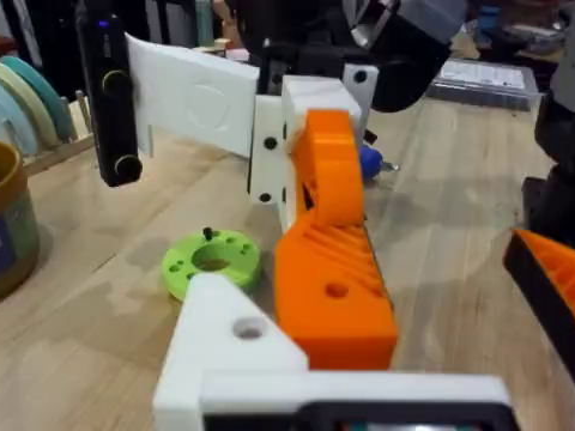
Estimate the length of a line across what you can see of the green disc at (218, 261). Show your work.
Physical size ≈ 8.5 cm
Edges: (161, 269), (259, 257)
Apparent size = √((259 - 161)² + (269 - 257)²) = 99 px
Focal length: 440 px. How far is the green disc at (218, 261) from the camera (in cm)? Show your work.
Depth = focal length × physical size / apparent size = 440 × 8.5 / 99 = 37.8 cm
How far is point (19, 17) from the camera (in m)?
2.31
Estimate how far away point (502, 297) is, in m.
0.40
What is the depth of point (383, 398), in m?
0.10
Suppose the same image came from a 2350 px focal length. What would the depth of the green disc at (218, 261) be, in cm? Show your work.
Depth = focal length × physical size / apparent size = 2350 × 8.5 / 99 = 201.8 cm
